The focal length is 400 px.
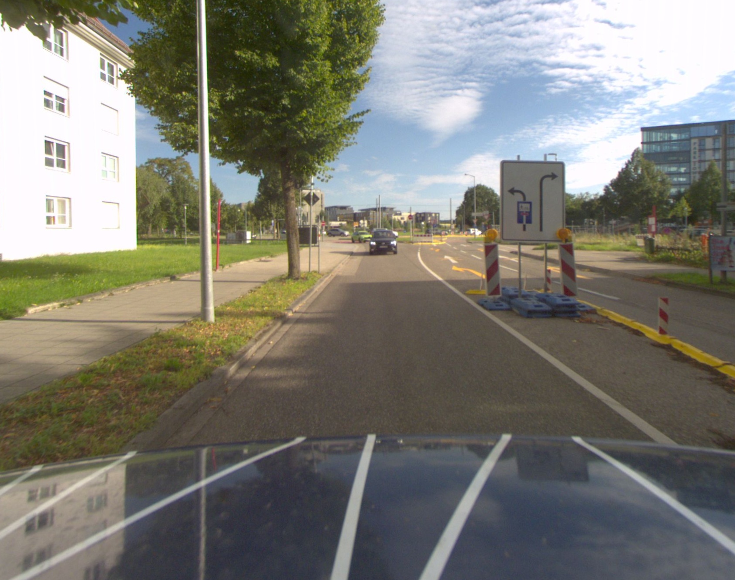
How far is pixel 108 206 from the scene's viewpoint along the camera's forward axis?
72.8 feet

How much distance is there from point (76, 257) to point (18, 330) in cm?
1313

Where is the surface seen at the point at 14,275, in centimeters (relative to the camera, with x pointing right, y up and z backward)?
(-1049, 48, -1205)

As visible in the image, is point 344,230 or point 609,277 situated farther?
point 344,230

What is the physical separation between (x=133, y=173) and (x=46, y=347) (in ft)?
73.1

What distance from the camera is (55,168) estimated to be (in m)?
18.4

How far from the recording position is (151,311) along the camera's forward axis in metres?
8.13

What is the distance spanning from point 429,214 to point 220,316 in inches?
1723

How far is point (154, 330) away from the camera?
665 centimetres

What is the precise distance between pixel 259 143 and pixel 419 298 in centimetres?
555

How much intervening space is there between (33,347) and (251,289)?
18.8ft

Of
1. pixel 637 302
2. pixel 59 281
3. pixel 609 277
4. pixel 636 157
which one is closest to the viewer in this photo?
pixel 637 302

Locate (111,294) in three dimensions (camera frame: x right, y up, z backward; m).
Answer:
(-5.71, -0.06, -9.07)

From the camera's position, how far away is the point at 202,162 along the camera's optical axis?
6.07 meters

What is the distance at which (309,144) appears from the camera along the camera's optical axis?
34.9ft

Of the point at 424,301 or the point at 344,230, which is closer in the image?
the point at 424,301

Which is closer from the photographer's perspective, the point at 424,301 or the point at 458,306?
the point at 458,306

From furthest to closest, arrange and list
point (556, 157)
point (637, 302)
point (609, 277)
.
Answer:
1. point (556, 157)
2. point (609, 277)
3. point (637, 302)

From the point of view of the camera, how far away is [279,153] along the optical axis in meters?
10.3

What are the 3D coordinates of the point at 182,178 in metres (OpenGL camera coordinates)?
(-27.20, 16.35, -57.18)

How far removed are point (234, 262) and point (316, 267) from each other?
136 inches

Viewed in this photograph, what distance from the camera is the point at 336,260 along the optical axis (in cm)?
2164

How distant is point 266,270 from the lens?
15851 mm
